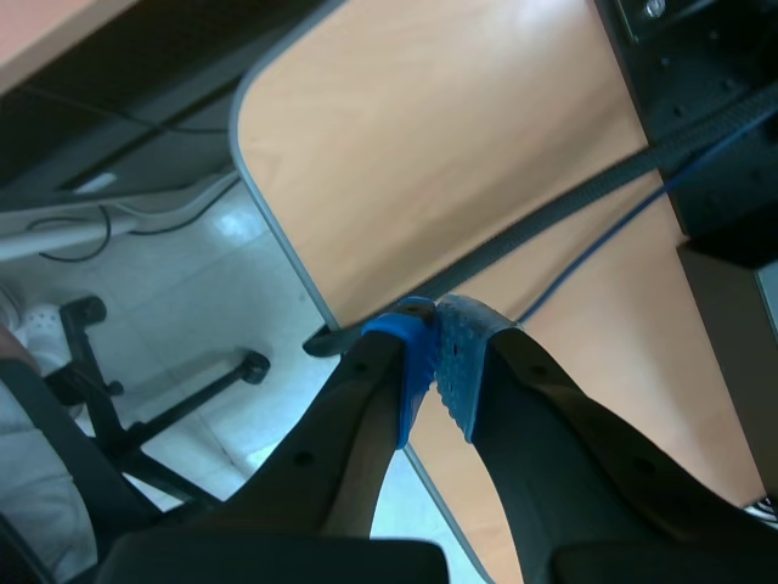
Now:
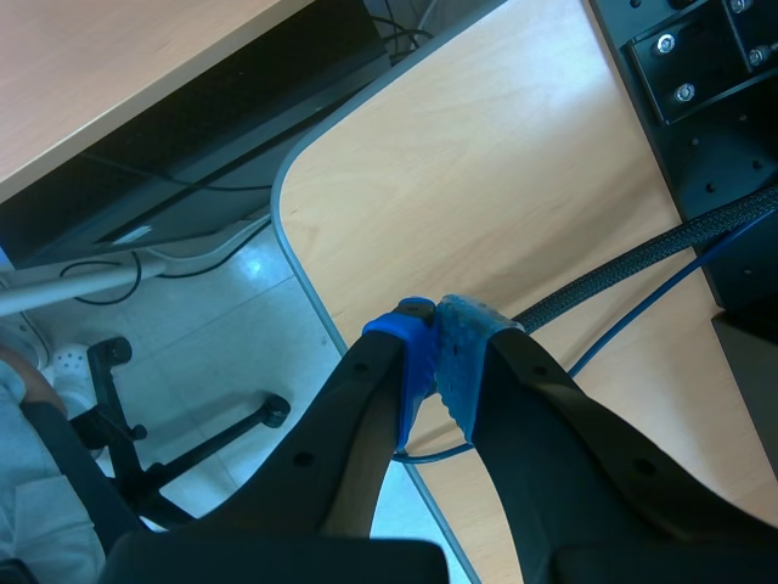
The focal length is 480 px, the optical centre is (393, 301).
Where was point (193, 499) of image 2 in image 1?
[176, 456]
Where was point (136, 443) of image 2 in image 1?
[114, 399]
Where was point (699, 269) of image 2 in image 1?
[665, 195]
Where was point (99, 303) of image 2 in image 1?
[67, 260]
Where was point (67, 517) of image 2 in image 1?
[44, 470]
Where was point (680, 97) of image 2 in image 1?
[650, 12]
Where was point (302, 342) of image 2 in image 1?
[280, 298]
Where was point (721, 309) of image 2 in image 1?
[686, 237]
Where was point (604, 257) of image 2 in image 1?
[572, 185]
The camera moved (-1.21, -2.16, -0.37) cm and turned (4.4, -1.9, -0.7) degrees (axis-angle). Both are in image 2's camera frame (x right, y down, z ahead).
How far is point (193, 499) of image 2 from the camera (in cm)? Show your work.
Match in image 1: (176, 456)
Lens distortion: small
With the camera's turn undone = (176, 456) rotated by (-4.4, 1.9, 0.7) degrees = (187, 493)
Parallax in x = 187 - 193 = -6 px, too small to triangulate
Depth ≈ 128.9 cm
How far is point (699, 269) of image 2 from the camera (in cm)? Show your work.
Match in image 1: (665, 195)
Lens distortion: small
With the camera's turn undone = (665, 195) rotated by (-4.4, 1.9, 0.7) degrees = (684, 235)
Parallax in y = 235 - 269 = -34 px
Pixels from centre = 235 - 301 = -66 px
Depth = (focal length * move down - pixels from centre * move ahead) / parallax = (480 * (-2.16) - (-66) * (-0.37)) / (-34) = (-1036.8 - 24.42) / (-34) = -1061.22 / (-34) = 31.2 cm
